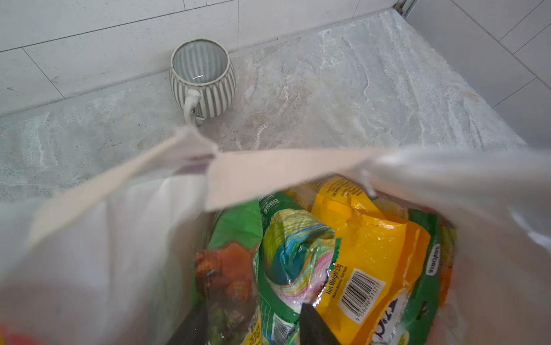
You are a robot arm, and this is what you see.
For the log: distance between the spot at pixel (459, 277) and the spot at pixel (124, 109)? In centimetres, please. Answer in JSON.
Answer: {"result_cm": 45.8}
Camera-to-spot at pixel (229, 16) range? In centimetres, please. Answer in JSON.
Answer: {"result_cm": 42.1}
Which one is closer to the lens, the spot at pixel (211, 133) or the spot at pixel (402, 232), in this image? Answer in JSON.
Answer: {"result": "spot at pixel (402, 232)"}
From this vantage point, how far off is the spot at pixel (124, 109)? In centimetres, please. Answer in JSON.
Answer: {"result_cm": 35.1}
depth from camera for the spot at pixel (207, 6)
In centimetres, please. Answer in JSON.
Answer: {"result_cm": 38.6}
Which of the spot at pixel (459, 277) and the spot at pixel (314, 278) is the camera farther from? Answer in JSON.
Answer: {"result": "spot at pixel (459, 277)"}
